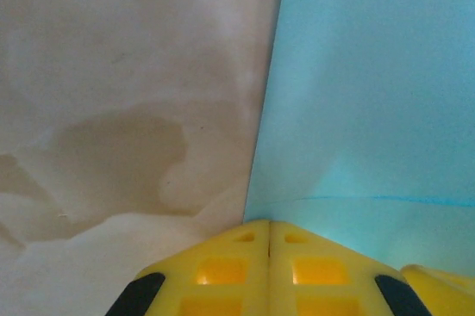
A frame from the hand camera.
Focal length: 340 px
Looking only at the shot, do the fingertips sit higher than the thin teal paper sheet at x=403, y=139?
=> No.
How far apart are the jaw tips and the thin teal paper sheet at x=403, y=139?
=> The gap between the jaw tips and the thin teal paper sheet at x=403, y=139 is about 2.0 in.
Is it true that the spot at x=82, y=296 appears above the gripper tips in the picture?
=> No.
